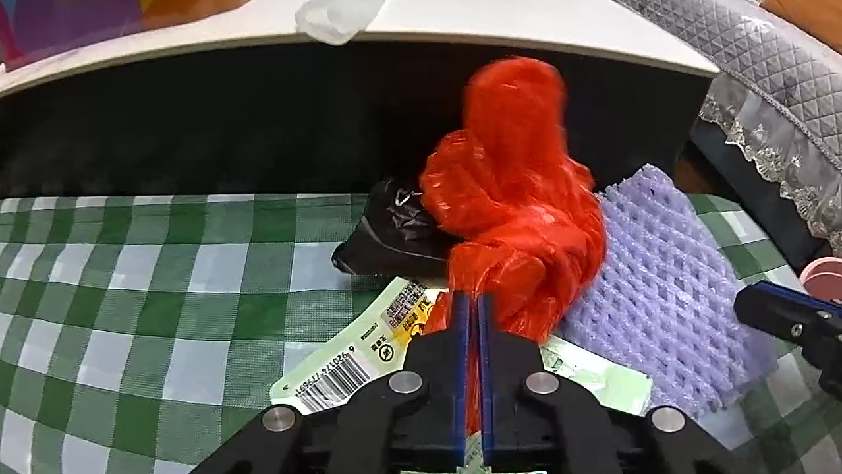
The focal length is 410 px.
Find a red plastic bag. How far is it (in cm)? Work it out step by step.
Location: (501, 183)
Endpoints: (473, 77), (550, 333)
Span in the image = sqrt((550 - 473)**2 + (333 - 77)**2) = 267 px
Actual span ~ 9.6 cm
Distance = focal length * actual span / span in the image = 410 * 9.6 / 267 = 14.7 cm
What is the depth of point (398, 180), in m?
0.215
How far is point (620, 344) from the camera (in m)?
0.166
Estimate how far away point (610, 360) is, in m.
0.161
